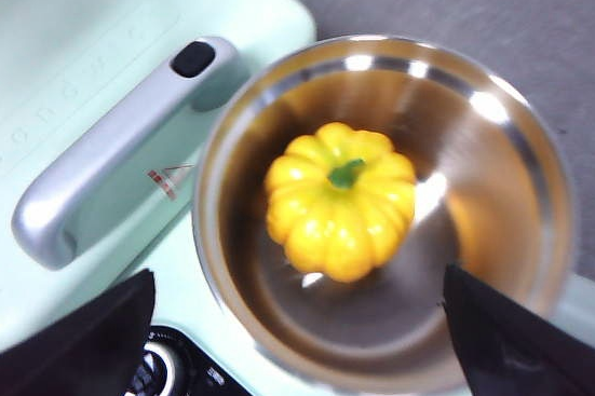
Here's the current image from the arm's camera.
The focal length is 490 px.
Is the separation between the pumpkin near x=342, y=199 and the tool tip below 0.2 m?
yep
What forward distance along the gripper's pointing direction separates the fingertips from the small steamer near x=365, y=325 in m?
0.098
Report the small steamer near x=365, y=325's offset above or below the gripper's aim line in the end effector's frame. Report lengths in m.
down 0.093
How should I move, left or right, to get my gripper in line with the small steamer near x=365, y=325?
right
